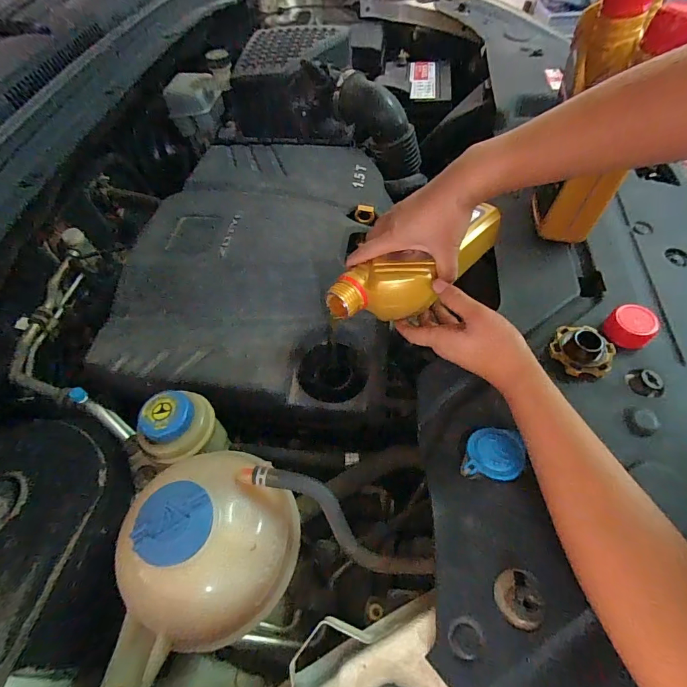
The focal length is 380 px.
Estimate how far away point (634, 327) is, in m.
0.412
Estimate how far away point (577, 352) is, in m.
0.401
